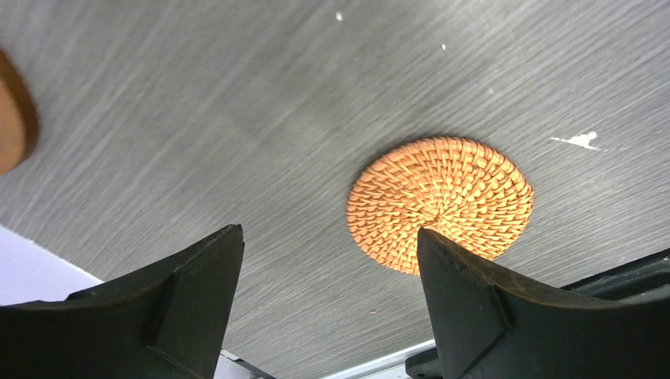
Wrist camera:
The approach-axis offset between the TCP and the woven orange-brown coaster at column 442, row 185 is 3.5 centimetres.
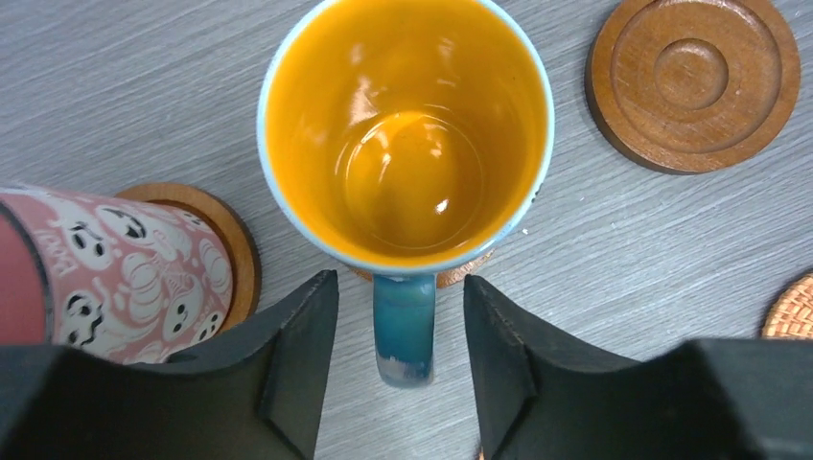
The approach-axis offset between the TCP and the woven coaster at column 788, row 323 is 2.2 centimetres.
